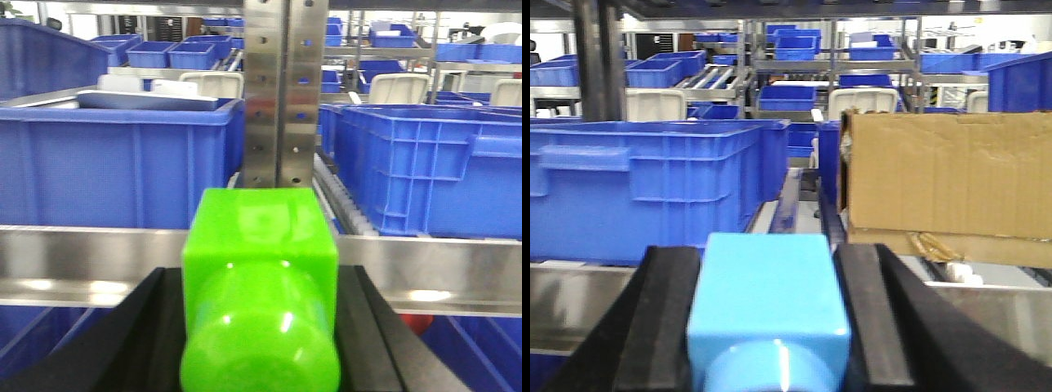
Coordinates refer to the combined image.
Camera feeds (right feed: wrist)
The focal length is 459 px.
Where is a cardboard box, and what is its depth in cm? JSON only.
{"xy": [950, 183], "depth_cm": 59.3}
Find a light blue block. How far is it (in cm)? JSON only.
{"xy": [770, 305], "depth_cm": 8.8}
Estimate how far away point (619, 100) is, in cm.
110.2
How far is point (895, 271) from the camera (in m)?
0.10
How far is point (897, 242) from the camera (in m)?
0.61
